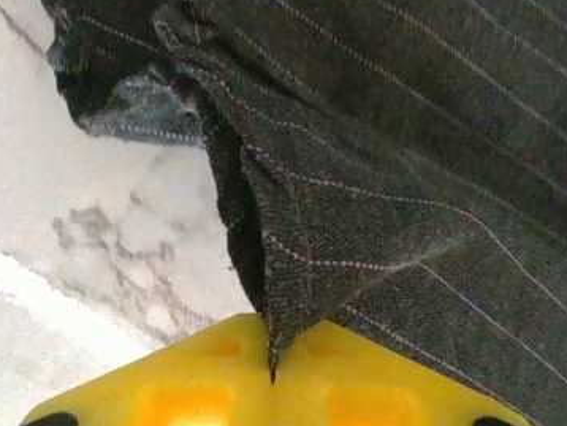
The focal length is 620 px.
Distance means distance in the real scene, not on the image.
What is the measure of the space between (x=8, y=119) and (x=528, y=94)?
12.1 centimetres

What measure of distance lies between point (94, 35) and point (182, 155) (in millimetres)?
34

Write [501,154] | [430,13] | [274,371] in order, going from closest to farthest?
[274,371] < [430,13] < [501,154]

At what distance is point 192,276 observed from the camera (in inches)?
6.00

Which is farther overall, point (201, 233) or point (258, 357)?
point (201, 233)

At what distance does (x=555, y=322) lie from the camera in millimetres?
168

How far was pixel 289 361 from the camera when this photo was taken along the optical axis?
7.8cm

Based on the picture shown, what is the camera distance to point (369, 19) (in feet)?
0.44

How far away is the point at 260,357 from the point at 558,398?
128 mm

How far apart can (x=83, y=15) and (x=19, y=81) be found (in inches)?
0.79

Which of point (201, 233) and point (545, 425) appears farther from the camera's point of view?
point (545, 425)

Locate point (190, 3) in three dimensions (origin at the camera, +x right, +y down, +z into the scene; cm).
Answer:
(-1.8, -4.1, 11.8)

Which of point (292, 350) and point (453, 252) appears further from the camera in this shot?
point (453, 252)

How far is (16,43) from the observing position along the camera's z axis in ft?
0.39

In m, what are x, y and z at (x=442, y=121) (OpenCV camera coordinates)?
(0.038, -0.022, 0.148)

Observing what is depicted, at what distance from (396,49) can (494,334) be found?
2.97 inches

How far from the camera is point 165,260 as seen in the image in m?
0.15

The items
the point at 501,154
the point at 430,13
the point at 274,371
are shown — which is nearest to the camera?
the point at 274,371

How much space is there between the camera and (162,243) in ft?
0.48

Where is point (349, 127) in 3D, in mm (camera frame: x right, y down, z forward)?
(14, -19, 136)

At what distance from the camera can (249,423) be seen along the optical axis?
6.5cm

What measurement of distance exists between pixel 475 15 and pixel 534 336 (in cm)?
8.4

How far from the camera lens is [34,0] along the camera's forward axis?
118 millimetres
